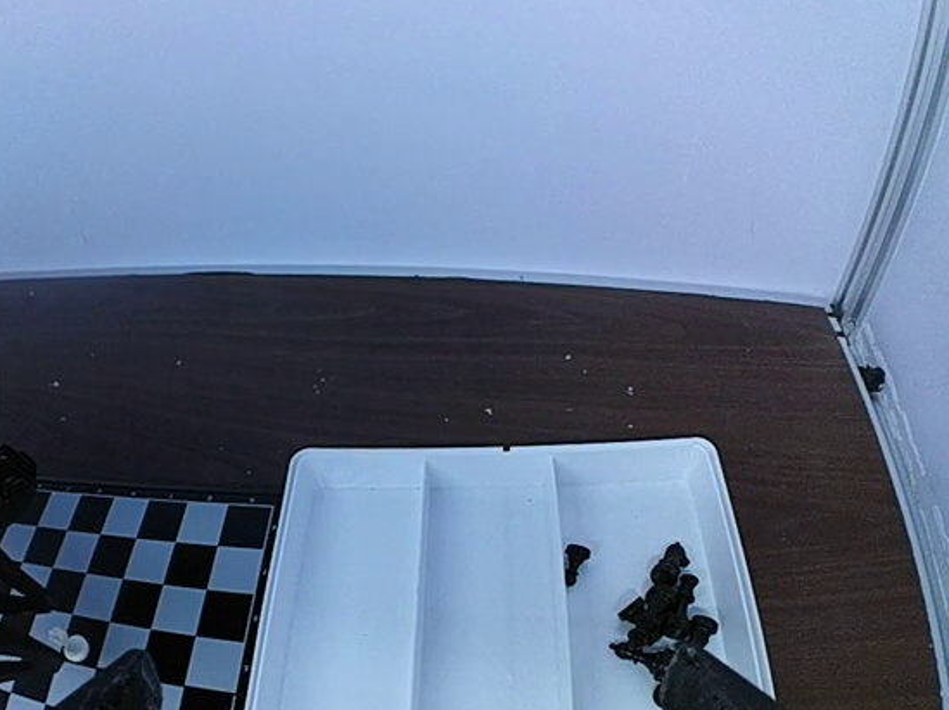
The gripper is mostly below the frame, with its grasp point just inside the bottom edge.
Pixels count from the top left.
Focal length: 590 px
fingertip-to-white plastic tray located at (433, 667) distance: 24 cm
